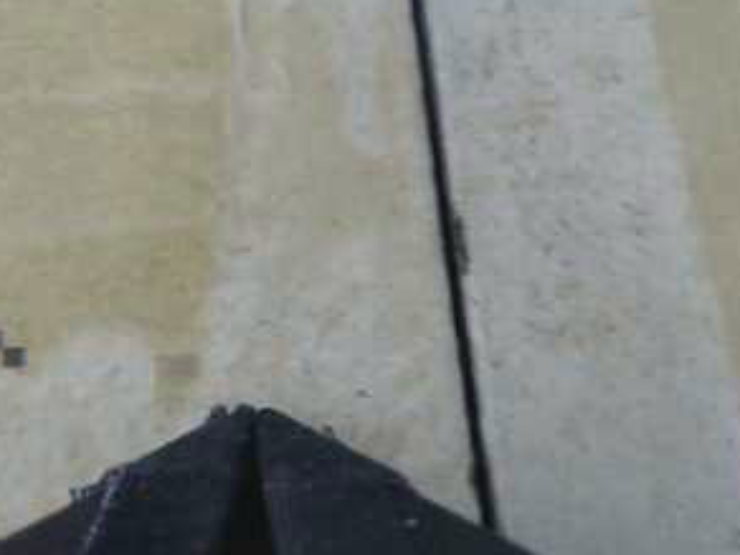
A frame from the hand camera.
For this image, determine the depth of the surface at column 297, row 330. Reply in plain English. The depth is 169 millimetres.
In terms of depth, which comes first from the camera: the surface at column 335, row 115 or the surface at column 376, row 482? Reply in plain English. It looks like the surface at column 376, row 482 is nearer.
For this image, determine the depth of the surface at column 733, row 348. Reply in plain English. About 171 millimetres.
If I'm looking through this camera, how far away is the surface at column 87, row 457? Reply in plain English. Roughly 159 millimetres from the viewpoint.
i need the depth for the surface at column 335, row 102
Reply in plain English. Around 183 millimetres.
